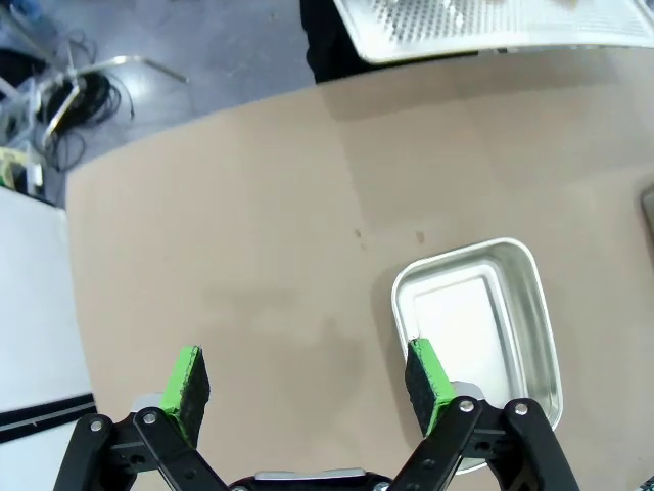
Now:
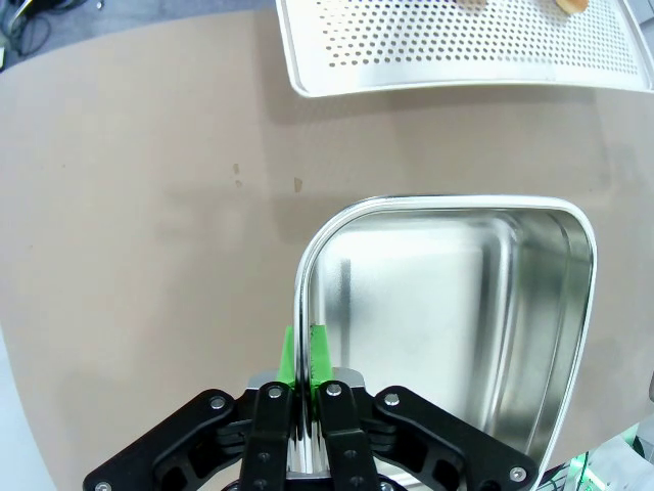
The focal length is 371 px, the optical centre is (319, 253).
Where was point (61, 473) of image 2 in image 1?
out of view
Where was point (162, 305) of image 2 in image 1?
[304, 383]
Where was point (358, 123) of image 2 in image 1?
[458, 168]
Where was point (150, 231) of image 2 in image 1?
[280, 310]
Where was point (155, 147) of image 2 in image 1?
[269, 226]
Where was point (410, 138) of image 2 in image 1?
[505, 173]
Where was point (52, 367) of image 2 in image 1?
hidden
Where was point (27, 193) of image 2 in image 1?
[127, 291]
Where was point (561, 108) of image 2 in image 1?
[613, 113]
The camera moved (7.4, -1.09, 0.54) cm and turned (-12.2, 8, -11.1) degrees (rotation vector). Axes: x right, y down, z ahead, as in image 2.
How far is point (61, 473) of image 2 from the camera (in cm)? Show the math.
Same point in image 1: out of view, so can't triangulate
Depth ≈ 33.0 cm
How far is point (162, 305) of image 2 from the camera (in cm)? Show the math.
Same point in image 1: (304, 383)
Lens distortion: too large to triangulate
Depth ≈ 33.0 cm
